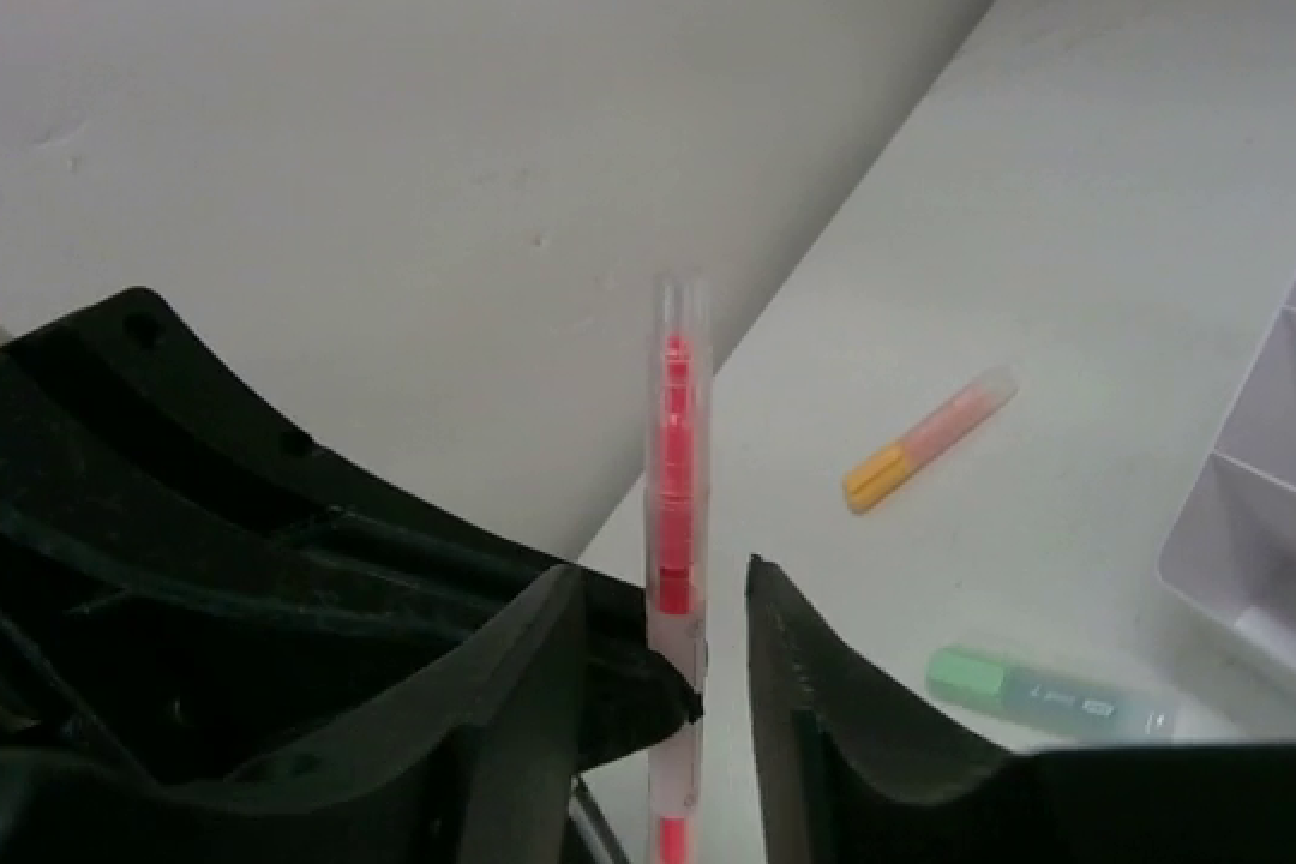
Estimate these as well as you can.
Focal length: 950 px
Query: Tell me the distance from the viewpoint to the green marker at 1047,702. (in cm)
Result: 41.8 cm
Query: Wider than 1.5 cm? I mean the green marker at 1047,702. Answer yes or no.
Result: yes
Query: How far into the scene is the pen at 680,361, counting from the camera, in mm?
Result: 131 mm
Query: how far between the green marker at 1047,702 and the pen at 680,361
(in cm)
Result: 34.8 cm
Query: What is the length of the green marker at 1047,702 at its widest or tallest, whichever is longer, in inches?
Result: 4.4 in
